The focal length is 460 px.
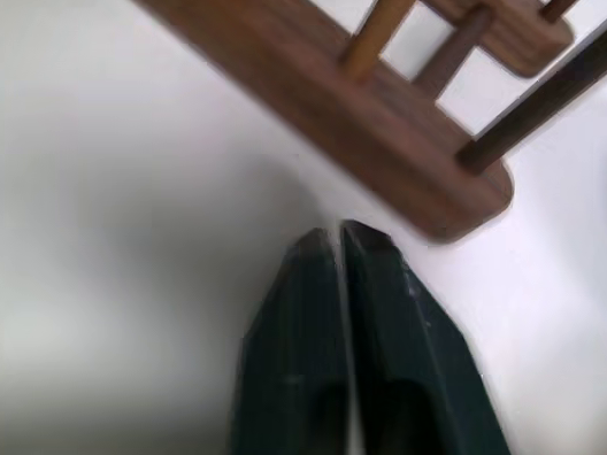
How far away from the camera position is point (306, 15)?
127 millimetres

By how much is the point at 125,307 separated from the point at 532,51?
0.206m

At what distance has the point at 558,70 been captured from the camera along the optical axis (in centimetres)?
9.5

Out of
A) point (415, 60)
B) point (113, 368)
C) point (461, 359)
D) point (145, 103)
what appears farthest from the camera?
point (415, 60)

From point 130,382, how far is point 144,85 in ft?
0.254

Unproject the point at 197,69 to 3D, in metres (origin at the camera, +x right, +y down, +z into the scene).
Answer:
(-0.031, -0.046, 0.130)

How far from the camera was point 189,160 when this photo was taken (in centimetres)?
11.8

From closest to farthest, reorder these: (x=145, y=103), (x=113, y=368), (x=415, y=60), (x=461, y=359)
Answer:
(x=461, y=359) < (x=113, y=368) < (x=145, y=103) < (x=415, y=60)

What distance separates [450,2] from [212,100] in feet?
0.420

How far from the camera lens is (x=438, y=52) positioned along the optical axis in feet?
0.511

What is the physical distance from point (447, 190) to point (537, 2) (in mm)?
142

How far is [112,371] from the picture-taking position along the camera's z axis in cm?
9.1

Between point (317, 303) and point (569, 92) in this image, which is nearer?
point (317, 303)

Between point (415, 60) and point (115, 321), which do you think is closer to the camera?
point (115, 321)

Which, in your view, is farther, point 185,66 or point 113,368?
point 185,66

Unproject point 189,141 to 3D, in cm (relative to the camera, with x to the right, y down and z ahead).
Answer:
(-3.1, -2.3, 12.0)

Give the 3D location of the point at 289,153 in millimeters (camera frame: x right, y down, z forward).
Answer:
(-4, -21, 129)

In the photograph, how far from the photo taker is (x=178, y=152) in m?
0.118

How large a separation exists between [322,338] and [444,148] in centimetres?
7.6

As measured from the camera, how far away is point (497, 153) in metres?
0.115

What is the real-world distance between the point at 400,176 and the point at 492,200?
2.7cm

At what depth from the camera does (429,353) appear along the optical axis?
6.3cm

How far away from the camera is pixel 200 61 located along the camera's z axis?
0.431 feet
